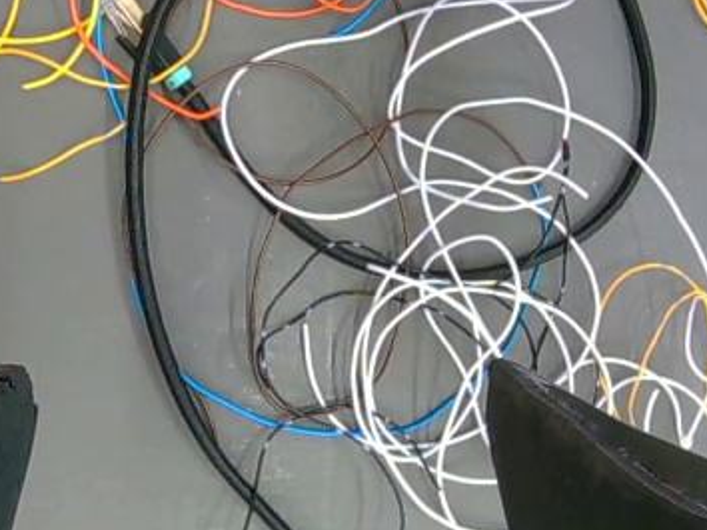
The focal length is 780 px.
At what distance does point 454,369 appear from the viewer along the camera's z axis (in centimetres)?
36.6

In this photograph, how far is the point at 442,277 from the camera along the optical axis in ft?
1.187

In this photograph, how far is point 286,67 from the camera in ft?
1.081

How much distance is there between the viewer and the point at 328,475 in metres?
0.335

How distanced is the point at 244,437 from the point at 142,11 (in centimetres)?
17.7

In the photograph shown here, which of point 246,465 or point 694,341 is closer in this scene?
point 246,465

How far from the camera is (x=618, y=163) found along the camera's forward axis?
414mm

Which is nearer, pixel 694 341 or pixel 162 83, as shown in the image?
pixel 162 83

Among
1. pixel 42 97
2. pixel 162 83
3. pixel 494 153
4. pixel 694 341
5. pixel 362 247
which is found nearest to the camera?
pixel 42 97

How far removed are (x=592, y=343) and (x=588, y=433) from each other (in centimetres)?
30.2

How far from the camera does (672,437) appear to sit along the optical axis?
0.425 metres

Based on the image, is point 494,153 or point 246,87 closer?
point 246,87

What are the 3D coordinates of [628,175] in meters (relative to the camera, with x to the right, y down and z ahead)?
(0.137, -0.045, 0.414)

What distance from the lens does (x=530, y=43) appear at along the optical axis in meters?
0.392

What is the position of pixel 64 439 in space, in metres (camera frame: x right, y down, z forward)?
(-0.110, 0.066, 0.285)

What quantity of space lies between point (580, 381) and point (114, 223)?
23.8 cm

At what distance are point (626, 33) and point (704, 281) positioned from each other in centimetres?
13.7

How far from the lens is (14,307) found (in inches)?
10.93

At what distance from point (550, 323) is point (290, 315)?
13.5 cm

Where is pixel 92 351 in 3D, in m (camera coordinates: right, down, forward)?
(-0.100, 0.033, 0.291)

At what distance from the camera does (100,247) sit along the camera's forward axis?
29.3 centimetres

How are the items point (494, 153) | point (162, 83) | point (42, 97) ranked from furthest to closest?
point (494, 153)
point (162, 83)
point (42, 97)

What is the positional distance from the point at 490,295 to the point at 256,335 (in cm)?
10.2
